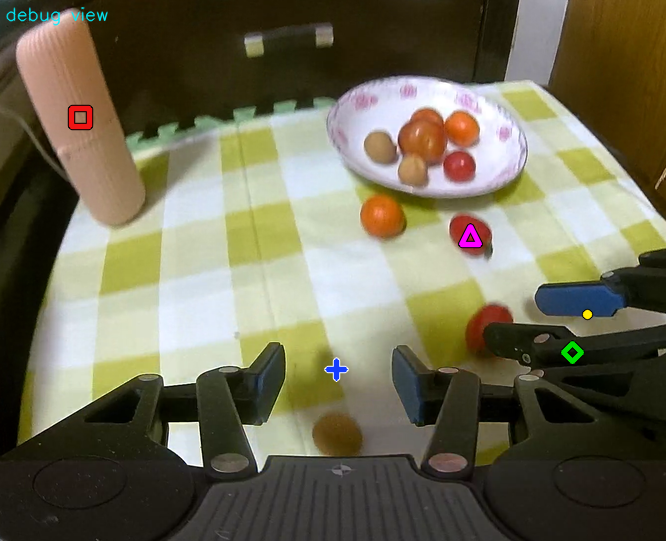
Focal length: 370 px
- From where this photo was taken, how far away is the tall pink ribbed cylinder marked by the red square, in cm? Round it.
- 20 cm
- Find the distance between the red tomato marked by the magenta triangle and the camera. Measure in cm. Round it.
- 25 cm
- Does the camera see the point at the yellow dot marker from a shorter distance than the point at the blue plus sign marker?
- yes
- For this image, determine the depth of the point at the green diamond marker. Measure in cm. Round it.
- 11 cm
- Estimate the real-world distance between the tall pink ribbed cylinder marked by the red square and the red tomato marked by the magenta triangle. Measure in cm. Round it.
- 30 cm
